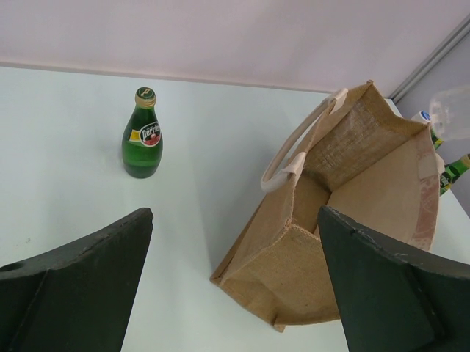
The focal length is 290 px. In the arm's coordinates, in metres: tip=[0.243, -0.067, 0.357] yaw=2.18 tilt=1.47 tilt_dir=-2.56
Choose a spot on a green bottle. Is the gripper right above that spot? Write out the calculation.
Green bottle: at (142, 141)
Going straight down, the gripper lands at: (171, 313)
Gap right in the image ≈ -0.080 m
Gap up in the image ≈ 0.223 m
Image right, in the arm's axes = (cos(yaw), sin(yaw)) = (cos(2.18), sin(2.18)) = (-0.572, 0.820)
Image up, in the arm's axes = (-sin(yaw), cos(yaw)) = (-0.820, -0.572)
Move = gap right × image right + gap up × image up = -0.080 × (-0.572, 0.820) + 0.223 × (-0.820, -0.572) = (-0.137, -0.193) m
New position = tip + move = (0.243, -0.067) + (-0.137, -0.193) = (0.106, -0.260) m
Length of the move = √((-0.137)² + (-0.193)²) = 0.237 m
Lined up (within 0.02 m)? 0.237 ≥ 0.02, so no
